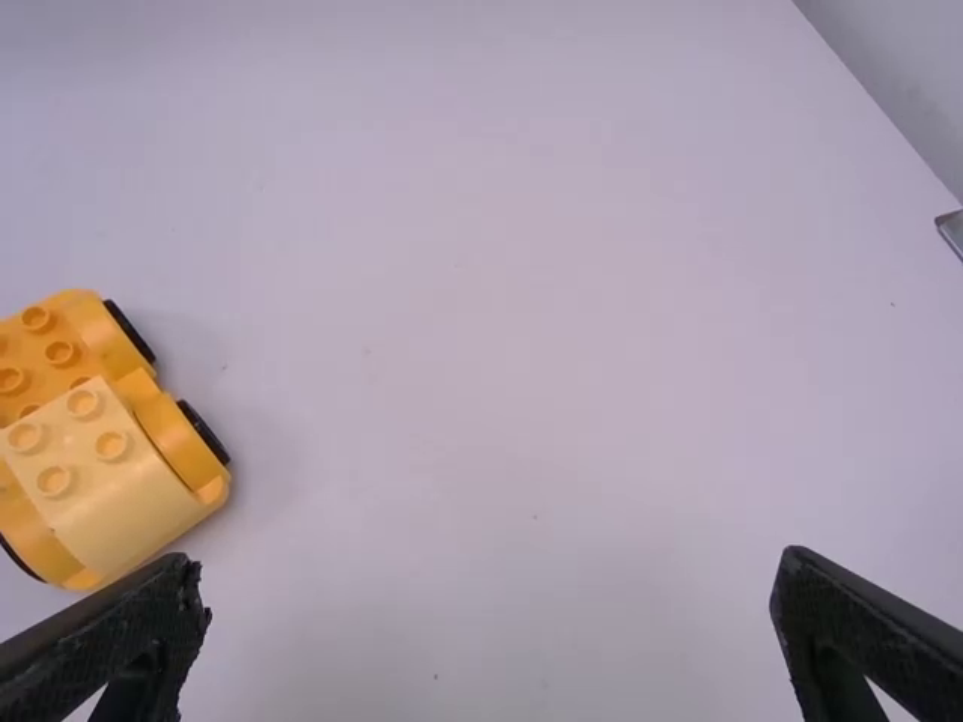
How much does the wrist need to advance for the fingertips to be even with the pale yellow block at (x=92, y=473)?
The pale yellow block at (x=92, y=473): 6.5 centimeters.
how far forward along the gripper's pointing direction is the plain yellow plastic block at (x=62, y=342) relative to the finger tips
10.5 centimeters from the fingertips.
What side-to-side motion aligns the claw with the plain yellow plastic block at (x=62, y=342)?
About 13.9 centimeters to the left.
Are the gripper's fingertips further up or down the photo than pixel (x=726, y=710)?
The gripper's fingertips are further up in the photo.
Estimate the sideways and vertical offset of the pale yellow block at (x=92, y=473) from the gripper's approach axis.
Move 11.1 centimeters to the left and 2.6 centimeters down.
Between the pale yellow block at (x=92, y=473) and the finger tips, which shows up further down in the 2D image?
The finger tips are further down in the 2D image.
